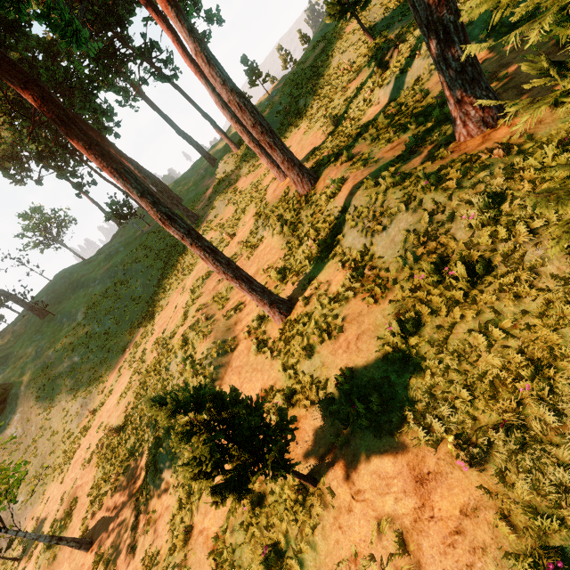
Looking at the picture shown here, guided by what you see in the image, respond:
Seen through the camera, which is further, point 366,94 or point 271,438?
point 366,94

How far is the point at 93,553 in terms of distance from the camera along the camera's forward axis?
460 inches

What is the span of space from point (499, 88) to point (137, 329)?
93.5ft

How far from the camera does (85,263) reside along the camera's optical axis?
44.0 m

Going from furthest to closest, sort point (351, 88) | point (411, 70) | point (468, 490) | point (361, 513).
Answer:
point (351, 88)
point (411, 70)
point (361, 513)
point (468, 490)

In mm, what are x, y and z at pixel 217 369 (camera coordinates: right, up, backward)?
(-2477, -3101, -10500)

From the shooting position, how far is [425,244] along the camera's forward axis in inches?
245

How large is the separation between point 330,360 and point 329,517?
2922 millimetres

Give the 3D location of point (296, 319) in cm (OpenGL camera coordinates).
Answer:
(34, -106, -880)

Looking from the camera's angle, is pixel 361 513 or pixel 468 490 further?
pixel 361 513

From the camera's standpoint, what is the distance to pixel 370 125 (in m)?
12.7

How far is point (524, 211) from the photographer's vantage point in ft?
16.4

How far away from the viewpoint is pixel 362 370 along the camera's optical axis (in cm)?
606

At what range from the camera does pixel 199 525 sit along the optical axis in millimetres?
7375

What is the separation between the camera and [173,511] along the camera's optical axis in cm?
890

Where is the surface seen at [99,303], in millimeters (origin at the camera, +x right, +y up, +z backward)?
(-20473, -2013, -31422)

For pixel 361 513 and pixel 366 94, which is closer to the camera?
pixel 361 513

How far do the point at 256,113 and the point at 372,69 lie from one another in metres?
9.50

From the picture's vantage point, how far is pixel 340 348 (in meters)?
6.71

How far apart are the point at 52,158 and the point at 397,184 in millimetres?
47852

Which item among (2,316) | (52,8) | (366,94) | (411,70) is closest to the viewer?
(52,8)

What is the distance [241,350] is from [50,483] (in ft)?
78.3

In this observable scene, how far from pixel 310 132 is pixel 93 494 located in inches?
983
